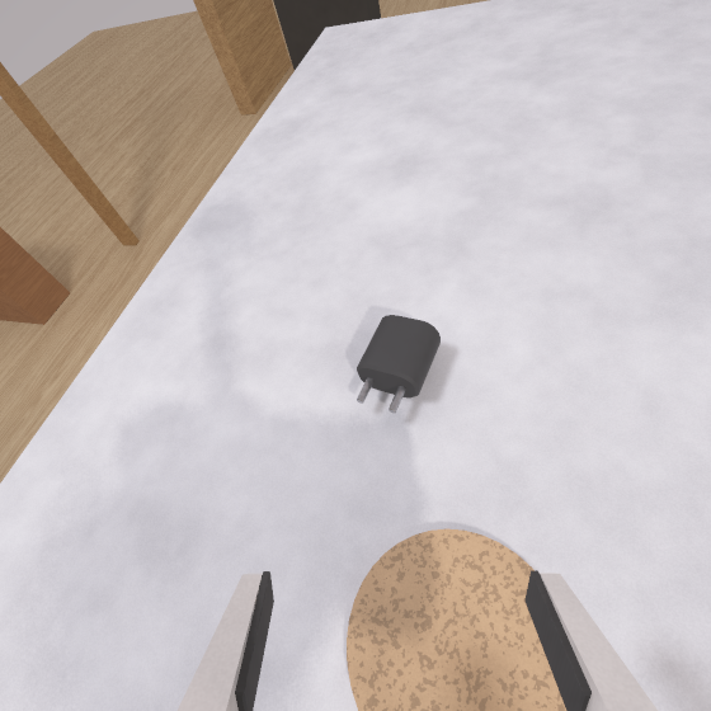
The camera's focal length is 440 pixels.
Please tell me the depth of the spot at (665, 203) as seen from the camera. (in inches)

11.3 inches

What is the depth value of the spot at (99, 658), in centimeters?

20.1 centimeters

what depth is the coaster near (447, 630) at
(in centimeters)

17.5 centimeters

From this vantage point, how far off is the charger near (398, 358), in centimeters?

23.1 centimeters

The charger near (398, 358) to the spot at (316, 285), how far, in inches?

4.4 inches

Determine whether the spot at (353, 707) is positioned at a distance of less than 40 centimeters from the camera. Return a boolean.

True

